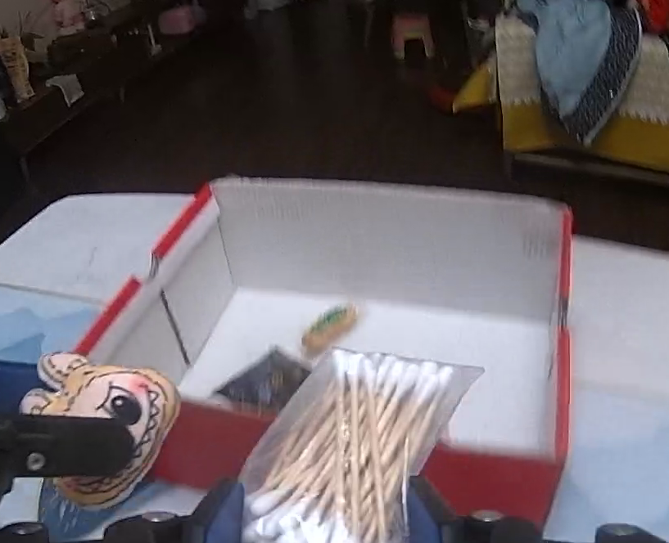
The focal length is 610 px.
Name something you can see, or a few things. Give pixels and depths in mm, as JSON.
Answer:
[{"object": "red box", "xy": [502, 468], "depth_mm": 259}]

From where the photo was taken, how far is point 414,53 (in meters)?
3.24

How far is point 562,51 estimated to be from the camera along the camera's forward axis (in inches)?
61.27

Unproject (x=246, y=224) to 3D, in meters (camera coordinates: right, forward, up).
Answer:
(-0.071, 0.493, 0.039)

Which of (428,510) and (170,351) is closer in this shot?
(428,510)

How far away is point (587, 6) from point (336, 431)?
1789 mm

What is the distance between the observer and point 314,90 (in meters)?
2.91

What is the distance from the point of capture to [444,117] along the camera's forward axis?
8.196 ft

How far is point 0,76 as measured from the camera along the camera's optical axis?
235.4 cm

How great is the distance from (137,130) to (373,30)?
4.835ft

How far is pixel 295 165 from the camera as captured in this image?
2.28 meters

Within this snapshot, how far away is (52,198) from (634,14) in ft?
7.40

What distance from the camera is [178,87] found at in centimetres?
319.7

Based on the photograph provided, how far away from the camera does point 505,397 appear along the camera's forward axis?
0.41 metres

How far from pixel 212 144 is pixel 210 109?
0.43m

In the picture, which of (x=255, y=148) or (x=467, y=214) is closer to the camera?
(x=467, y=214)

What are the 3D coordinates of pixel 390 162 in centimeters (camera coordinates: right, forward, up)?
(20.3, 221.8, 40.3)

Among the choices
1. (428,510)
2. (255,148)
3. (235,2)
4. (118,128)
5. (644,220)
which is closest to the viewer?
(428,510)
